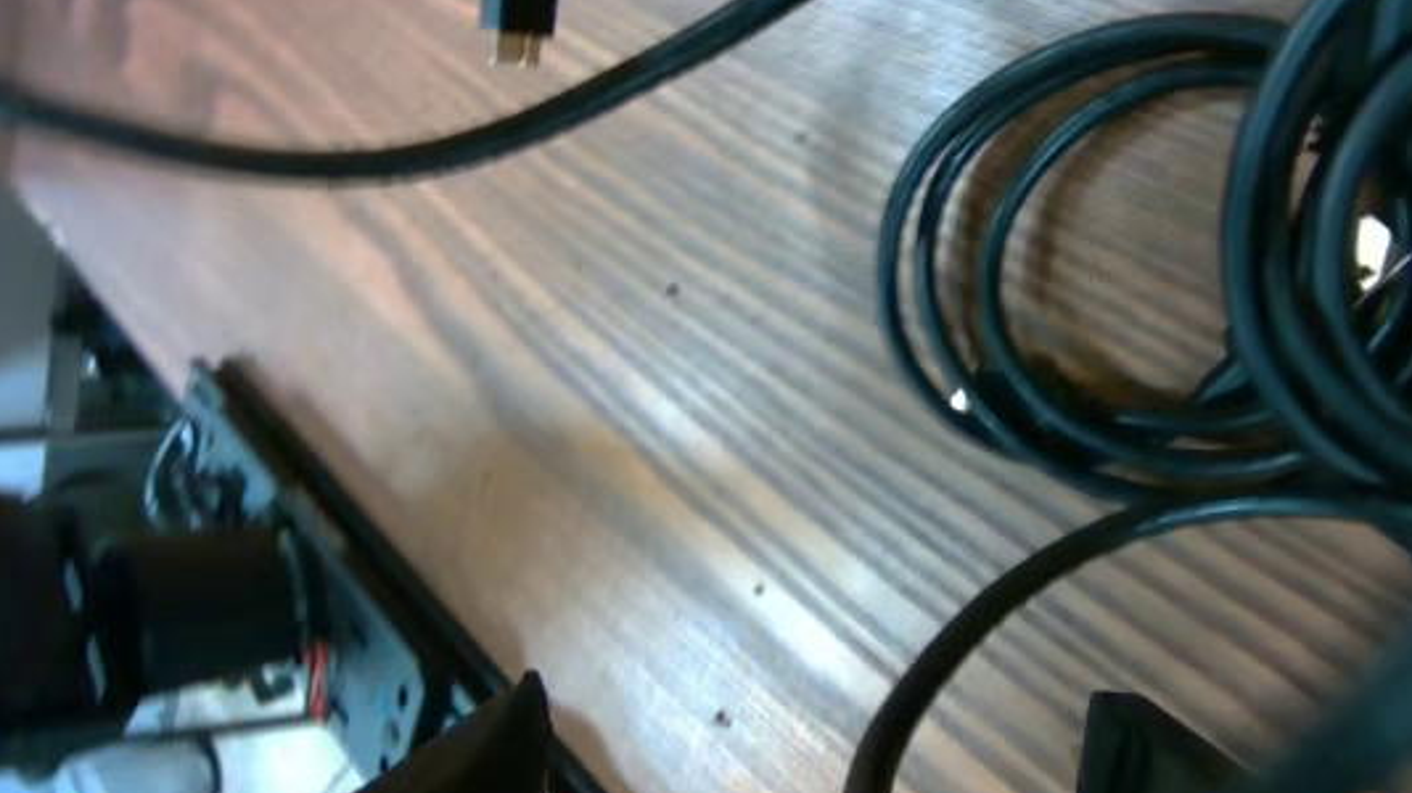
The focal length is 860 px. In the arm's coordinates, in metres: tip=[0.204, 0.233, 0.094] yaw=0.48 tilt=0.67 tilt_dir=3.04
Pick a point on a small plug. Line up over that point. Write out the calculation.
Small plug: pixel (514, 27)
Spot straight below the gripper: (1101, 550)
Gap right in the image ≈ -0.098 m
Gap up in the image ≈ 0.105 m
Image right, in the arm's axes = (cos(yaw), sin(yaw)) = (cos(0.48), sin(0.48)) = (0.887, 0.462)
Image up, in the arm's axes = (-sin(yaw), cos(yaw)) = (-0.462, 0.887)
Move = gap right * image right + gap up * image up = -0.098 * (0.887, 0.462) + 0.105 * (-0.462, 0.887) = (-0.135, 0.048) m
Target = tip + move = (0.204, 0.233) + (-0.135, 0.048) = (0.069, 0.281) m
Distance to move = sqrt((-0.135)^2 + 0.048^2) = 0.143 m
Lined up before moving (within 0.02 m)? 0.143 >= 0.02, so no
